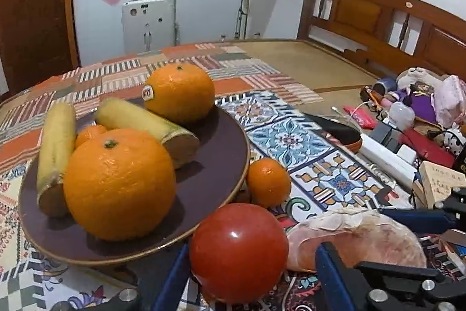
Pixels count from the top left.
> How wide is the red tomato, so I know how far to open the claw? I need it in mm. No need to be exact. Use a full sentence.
For the red tomato, the width is 46 millimetres.
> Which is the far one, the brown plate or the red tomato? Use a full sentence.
Given the brown plate and the red tomato, the farther one from the lens is the brown plate.
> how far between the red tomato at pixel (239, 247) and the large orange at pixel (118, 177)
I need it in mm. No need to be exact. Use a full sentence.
Between the red tomato at pixel (239, 247) and the large orange at pixel (118, 177), the distance is 64 millimetres.
